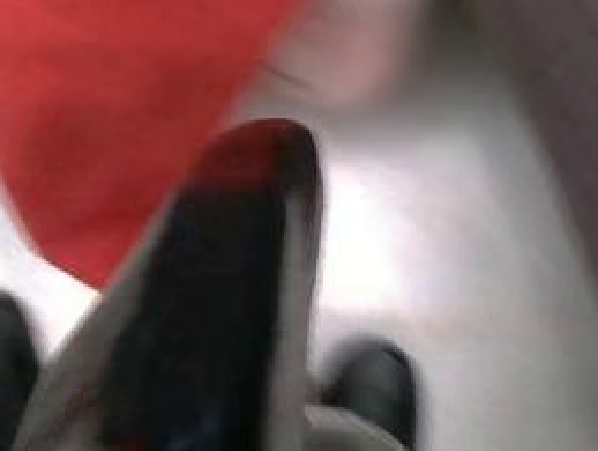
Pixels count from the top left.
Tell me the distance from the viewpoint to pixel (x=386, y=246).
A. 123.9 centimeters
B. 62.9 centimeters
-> B
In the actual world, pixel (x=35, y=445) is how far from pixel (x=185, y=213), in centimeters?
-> 2.0 centimeters
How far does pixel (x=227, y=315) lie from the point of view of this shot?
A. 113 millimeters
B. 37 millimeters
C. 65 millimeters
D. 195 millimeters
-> C
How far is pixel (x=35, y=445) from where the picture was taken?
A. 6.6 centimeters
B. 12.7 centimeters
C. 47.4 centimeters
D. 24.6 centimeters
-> A
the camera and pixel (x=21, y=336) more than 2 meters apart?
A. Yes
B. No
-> B
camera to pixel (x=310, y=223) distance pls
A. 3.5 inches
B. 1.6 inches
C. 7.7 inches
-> A
